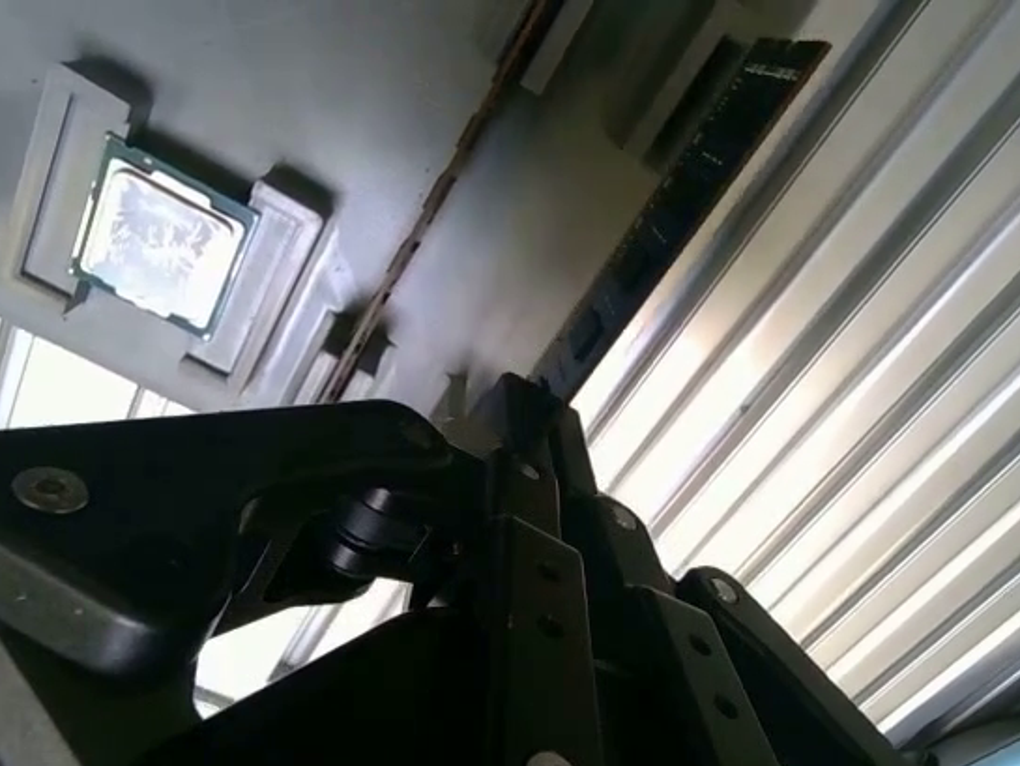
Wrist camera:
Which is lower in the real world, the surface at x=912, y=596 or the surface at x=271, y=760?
The surface at x=912, y=596.
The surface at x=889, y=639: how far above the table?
~0.000 meters.
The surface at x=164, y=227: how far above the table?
~0.020 meters.
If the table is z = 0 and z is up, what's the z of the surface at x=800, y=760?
~0.139 meters.
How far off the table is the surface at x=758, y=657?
~0.126 meters.
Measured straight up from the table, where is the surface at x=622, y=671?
~0.134 meters.
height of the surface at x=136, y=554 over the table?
~0.141 meters.
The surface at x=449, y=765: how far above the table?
~0.153 meters.
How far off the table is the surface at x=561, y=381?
~0.058 meters.
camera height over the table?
~0.198 meters.
